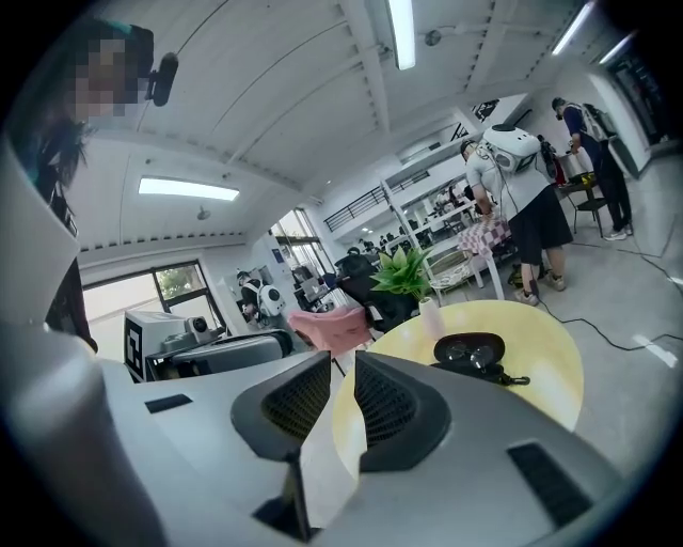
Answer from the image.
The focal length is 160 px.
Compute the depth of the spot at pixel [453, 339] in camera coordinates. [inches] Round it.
13 inches
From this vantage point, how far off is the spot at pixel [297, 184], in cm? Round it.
285 centimetres
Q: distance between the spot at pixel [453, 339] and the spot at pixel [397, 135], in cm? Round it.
323 centimetres
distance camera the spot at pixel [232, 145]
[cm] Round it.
136 centimetres
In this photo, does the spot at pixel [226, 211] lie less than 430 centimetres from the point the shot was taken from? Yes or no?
Yes
